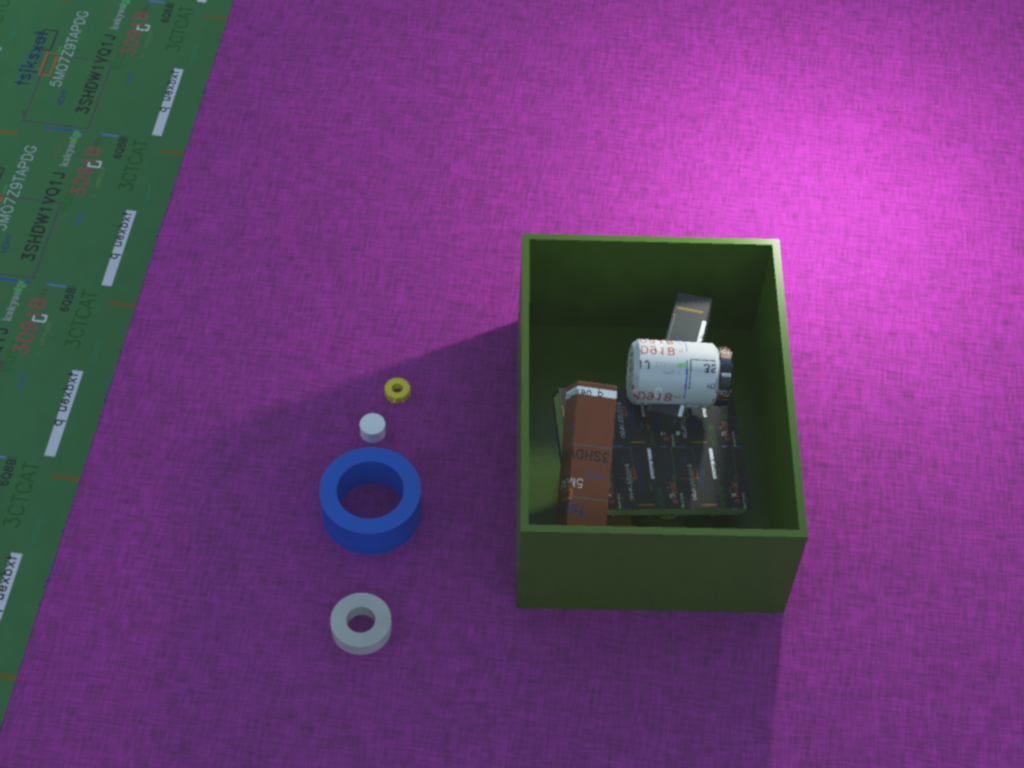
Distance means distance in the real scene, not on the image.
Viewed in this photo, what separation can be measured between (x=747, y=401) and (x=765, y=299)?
127 millimetres

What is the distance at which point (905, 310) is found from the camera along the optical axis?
2.298 meters

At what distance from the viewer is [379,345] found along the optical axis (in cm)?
224.6

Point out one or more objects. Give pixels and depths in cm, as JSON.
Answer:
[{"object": "jar", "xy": [679, 373], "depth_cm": 203.1}]

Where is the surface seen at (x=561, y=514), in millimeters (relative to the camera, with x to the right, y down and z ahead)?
(54, 141, 1985)

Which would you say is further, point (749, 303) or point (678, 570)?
point (749, 303)

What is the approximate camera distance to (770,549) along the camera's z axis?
1933 millimetres

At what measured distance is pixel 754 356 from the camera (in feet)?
7.374

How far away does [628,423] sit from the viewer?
6.808 ft

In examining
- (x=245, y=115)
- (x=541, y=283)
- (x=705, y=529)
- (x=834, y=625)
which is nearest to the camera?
(x=705, y=529)

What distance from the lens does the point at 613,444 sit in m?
2.059

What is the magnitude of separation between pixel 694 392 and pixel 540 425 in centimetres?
22.6

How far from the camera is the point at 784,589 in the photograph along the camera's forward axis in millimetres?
2005

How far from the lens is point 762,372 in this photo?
218.8cm

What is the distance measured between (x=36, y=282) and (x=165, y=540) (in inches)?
52.83

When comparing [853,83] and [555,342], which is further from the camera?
[853,83]

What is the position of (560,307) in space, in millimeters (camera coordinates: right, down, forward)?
(59, -93, 2236)

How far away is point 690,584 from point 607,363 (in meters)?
0.350
